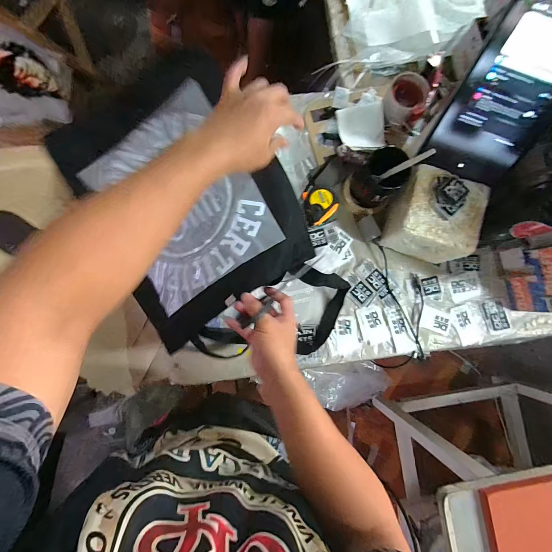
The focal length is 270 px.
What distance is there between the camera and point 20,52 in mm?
1029

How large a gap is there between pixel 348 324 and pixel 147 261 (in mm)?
422

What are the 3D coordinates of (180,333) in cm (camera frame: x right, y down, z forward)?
(-17.9, 10.7, 51.4)

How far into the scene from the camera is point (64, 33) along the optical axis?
1.23m

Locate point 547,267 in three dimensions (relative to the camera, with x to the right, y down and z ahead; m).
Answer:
(0.493, -0.016, 0.498)

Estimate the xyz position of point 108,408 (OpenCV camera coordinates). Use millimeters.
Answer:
(-738, 584, 1211)

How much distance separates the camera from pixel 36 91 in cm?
104.7

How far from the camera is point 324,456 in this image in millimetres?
352

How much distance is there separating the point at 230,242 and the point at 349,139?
1.188ft

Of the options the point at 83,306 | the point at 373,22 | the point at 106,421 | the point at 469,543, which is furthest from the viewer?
the point at 106,421

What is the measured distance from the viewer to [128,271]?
257mm

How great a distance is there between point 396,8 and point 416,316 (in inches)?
29.24

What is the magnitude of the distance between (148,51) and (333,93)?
1.58 metres

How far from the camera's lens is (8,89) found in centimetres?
100.2

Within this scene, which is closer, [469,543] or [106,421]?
[469,543]

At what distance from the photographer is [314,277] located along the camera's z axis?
18.32 inches

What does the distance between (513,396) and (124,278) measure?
1495 millimetres

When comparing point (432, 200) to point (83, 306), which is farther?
point (432, 200)

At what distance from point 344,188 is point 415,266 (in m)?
0.23

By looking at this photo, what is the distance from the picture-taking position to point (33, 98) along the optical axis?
41.47 inches

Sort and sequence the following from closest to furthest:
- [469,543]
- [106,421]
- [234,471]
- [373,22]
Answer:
[234,471] < [469,543] < [373,22] < [106,421]

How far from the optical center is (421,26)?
2.144ft

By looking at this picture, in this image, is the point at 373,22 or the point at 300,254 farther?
the point at 373,22
